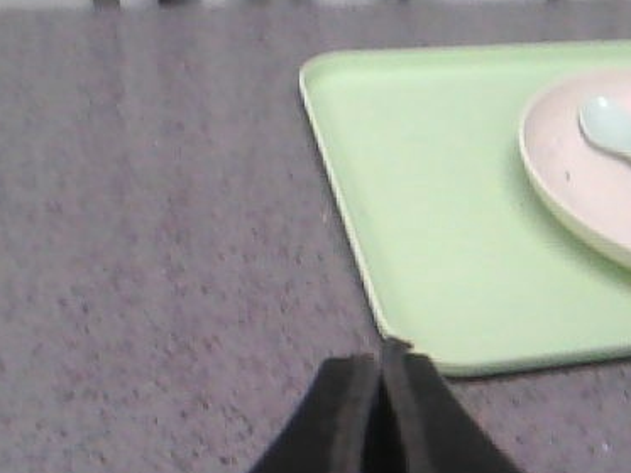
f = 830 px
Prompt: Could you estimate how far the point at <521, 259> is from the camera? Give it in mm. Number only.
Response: 400

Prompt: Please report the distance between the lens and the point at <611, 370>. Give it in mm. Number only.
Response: 345

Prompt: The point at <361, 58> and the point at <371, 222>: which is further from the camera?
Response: point at <361, 58>

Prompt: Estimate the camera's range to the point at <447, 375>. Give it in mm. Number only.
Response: 343

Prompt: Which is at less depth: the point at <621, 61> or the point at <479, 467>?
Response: point at <479, 467>

